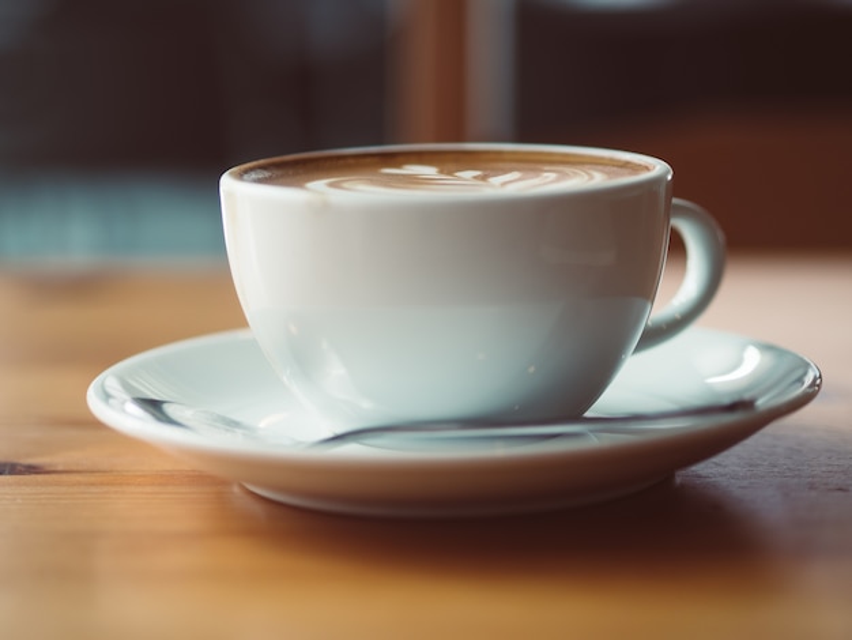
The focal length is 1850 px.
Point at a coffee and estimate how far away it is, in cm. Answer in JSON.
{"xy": [443, 173], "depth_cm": 43.3}
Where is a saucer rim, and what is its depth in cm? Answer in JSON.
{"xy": [429, 458], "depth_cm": 33.6}
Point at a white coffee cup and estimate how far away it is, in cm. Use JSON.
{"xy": [457, 275], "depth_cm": 37.2}
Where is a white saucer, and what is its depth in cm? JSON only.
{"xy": [457, 470], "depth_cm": 33.5}
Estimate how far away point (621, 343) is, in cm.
40.2
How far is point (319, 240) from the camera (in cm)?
37.8
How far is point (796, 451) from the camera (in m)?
0.410
